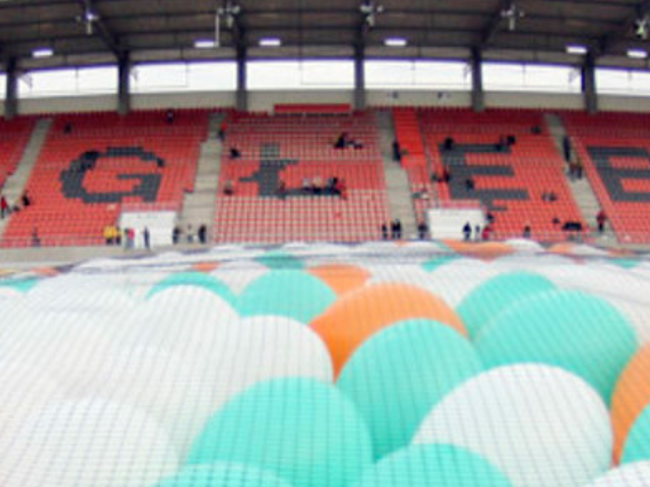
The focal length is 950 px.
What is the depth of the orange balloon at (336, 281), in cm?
446.9
